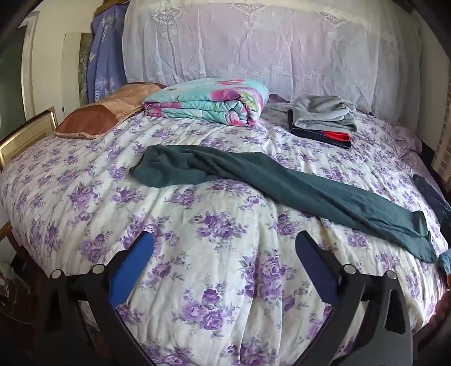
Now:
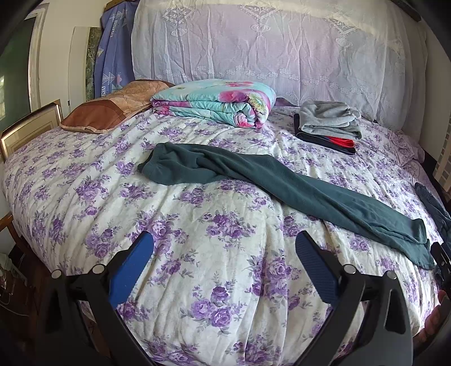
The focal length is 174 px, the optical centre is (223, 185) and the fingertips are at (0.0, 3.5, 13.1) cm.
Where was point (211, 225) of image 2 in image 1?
[201, 226]
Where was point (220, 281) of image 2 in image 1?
[211, 284]
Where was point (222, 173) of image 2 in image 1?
[214, 173]
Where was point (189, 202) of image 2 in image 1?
[180, 204]
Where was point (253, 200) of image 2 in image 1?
[245, 199]
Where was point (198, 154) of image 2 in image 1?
[189, 155]
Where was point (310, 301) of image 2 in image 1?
[306, 301]
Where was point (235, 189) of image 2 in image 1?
[226, 189]
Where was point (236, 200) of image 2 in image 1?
[227, 200]
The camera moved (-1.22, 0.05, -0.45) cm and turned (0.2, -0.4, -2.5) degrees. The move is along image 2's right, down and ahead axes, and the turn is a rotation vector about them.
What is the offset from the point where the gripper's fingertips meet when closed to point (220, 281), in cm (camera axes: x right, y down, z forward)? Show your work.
Match in image 1: (211, 284)
Lens distortion: too large to triangulate
Estimated depth ≈ 15.8 cm
Right of the camera ≈ -0.4 cm
Down from the camera ≈ 9.9 cm
From the fingertips = (right, down, depth) - fingertips = (-0.4, 9.9, 15.8) - (0.0, 3.5, 13.1) = (-0.4, 6.4, 2.7) cm
If I closed now, would that point be between the fingertips? no
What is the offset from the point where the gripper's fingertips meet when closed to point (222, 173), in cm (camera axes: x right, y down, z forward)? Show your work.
Match in image 1: (214, 173)
Lens distortion: small
Without the rotation = (214, 173) rotated by (-0.2, 0.4, 2.5) degrees = (216, 173)
Shift in x = 216 - 222 = -6 px, too small to triangulate
Estimated depth ≈ 30.4 cm
Right of the camera = (x - centre x) × depth / focal length = (222 - 223) × 30.4 / 174 = -0.2 cm
Down from the camera = (y - centre y) × depth / focal length = (173 - 185) × 30.4 / 174 = -2.1 cm
From the fingertips = (right, down, depth) - fingertips = (-0.2, -2.1, 30.4) - (0.0, 3.5, 13.1) = (-0.2, -5.6, 17.3) cm
If I closed now, would that point be between the fingertips? no
